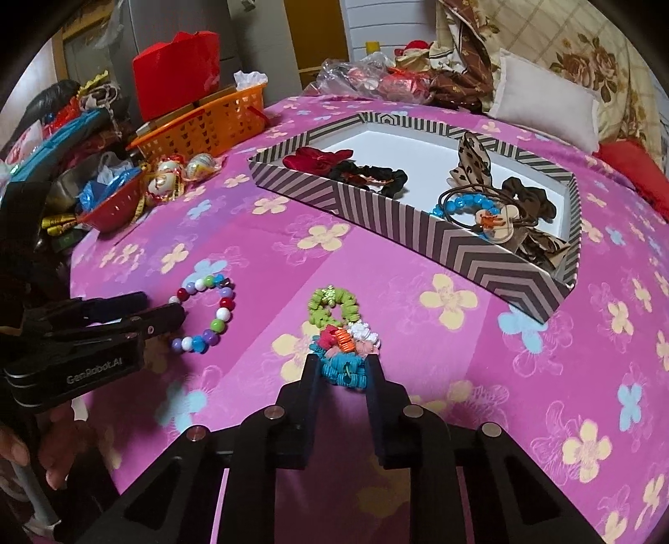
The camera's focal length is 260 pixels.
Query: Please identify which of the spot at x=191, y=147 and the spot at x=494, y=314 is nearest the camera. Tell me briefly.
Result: Should be the spot at x=494, y=314.
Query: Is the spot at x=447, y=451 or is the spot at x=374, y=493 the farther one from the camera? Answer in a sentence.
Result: The farther one is the spot at x=374, y=493.
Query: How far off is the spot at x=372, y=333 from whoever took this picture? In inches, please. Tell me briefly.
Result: Roughly 5.4 inches from the viewpoint.
